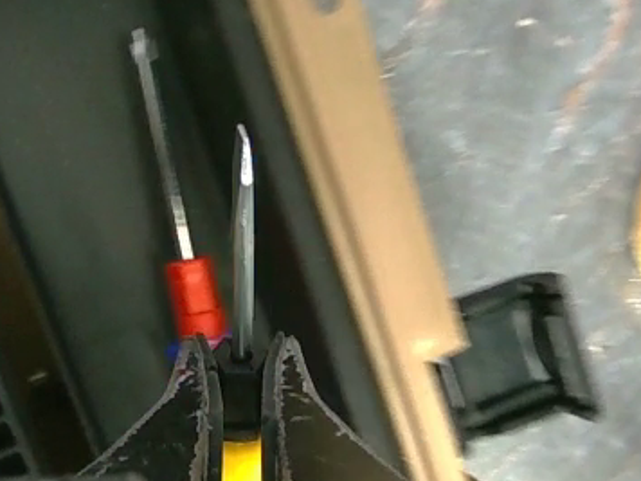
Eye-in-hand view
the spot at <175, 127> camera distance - 22 cm.
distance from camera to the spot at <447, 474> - 20 cm.
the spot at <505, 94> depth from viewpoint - 39 cm.
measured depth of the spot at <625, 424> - 42 cm.
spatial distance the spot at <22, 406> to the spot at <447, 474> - 12 cm.
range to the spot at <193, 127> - 22 cm.
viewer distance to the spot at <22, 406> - 17 cm.
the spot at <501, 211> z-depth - 40 cm.
